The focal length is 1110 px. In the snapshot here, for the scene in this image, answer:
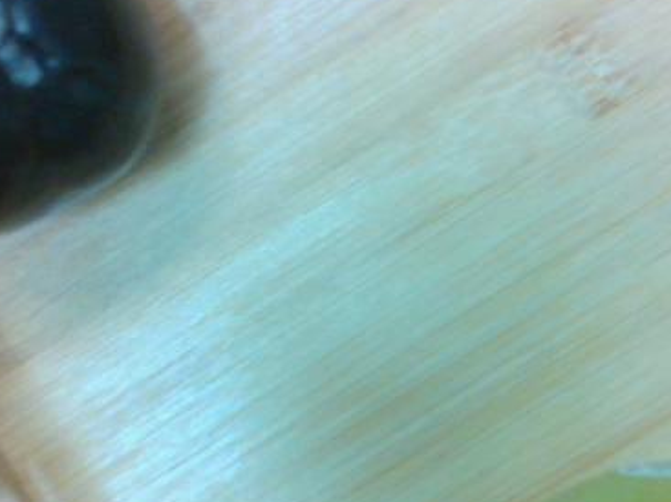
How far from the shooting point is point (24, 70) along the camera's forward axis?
0.192 metres

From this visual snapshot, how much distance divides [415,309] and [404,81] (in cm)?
4.8

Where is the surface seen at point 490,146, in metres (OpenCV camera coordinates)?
(0.032, -0.022, 0.231)

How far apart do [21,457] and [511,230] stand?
0.115 meters

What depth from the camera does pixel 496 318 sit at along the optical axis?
231 mm

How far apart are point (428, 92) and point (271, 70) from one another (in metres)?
0.033

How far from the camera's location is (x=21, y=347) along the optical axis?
241 millimetres

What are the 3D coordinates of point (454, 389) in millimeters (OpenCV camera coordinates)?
(25, 29, 231)

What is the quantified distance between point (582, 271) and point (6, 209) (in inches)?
4.50

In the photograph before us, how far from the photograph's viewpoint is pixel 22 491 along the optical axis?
0.240 metres

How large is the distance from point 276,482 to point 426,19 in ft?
0.338

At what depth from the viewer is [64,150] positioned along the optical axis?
0.202m

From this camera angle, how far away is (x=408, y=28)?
0.766ft

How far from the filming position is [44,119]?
0.644 ft

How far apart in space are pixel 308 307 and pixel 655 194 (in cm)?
7.6

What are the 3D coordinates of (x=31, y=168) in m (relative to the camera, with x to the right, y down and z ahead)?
(-0.054, -0.014, 0.202)

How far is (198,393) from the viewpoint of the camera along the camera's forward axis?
0.779 feet

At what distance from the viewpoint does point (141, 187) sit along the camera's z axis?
23.9cm
